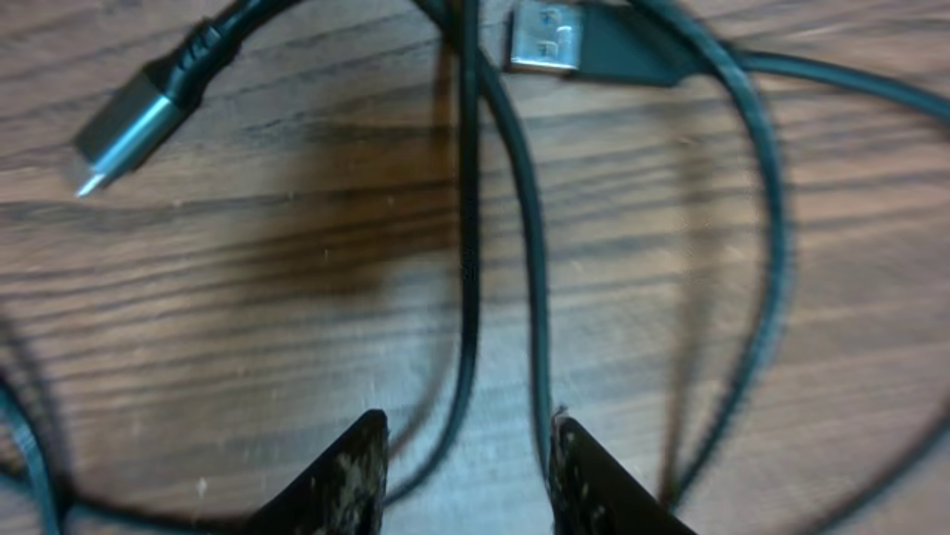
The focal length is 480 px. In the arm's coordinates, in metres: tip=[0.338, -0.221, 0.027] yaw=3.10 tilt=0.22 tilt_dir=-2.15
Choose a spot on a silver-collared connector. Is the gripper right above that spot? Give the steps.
Silver-collared connector: at (545, 23)
Going straight down, the gripper lands at: (460, 369)
Gap right in the picture ≈ 0.018 m
Gap up in the picture ≈ 0.081 m
Picture right, in the arm's axes = (cos(yaw), sin(yaw)) = (cos(3.10), sin(3.10)) = (-0.999, 0.042)
Picture up, in the arm's axes = (-sin(yaw), cos(yaw)) = (-0.042, -0.999)
Move = gap right × picture right + gap up × picture up = 0.018 × (-0.999, 0.042) + 0.081 × (-0.042, -0.999) = (-0.021, -0.080) m
New position = tip + move = (0.338, -0.221) + (-0.021, -0.080) = (0.317, -0.301) m
Distance to move = √((-0.021)² + (-0.080)²) = 0.083 m
Lined up (within 0.02 m)? 0.083 ≥ 0.02, so no
